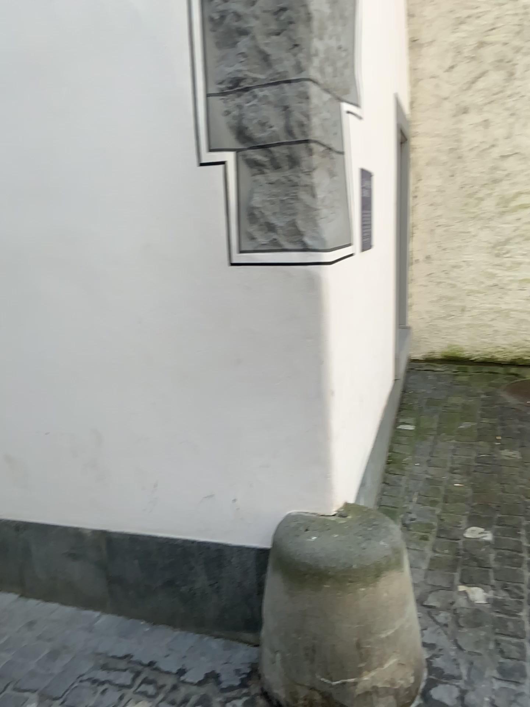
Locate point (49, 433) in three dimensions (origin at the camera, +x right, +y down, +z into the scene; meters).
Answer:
(-0.78, 0.30, 2.12)

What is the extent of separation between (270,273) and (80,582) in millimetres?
1417

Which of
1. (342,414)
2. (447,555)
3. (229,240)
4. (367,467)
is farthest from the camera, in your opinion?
(367,467)

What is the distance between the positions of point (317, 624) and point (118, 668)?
0.76 metres

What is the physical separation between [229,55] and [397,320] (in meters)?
2.58

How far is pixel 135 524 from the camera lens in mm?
2025

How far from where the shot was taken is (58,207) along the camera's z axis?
1895 millimetres

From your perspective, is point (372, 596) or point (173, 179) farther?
point (173, 179)

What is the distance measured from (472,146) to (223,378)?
11.0 feet

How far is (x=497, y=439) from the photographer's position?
3.23 metres

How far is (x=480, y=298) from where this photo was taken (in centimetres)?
443

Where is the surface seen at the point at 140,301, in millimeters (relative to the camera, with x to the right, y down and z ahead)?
(-390, -157, 1835)

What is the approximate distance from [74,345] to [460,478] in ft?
6.17

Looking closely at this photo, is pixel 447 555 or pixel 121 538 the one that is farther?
pixel 447 555

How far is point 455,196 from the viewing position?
437 cm

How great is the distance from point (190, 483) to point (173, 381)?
13.2 inches

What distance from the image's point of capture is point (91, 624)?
6.94 feet

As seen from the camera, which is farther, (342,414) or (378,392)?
(378,392)

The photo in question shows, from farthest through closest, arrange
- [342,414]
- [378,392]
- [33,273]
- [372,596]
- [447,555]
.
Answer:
[378,392] > [447,555] > [33,273] > [342,414] > [372,596]

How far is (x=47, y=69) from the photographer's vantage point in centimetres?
180

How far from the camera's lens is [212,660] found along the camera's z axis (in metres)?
1.85

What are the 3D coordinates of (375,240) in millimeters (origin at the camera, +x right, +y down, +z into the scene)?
(427, -434, 2303)

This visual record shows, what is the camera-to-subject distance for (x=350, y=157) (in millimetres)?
1899
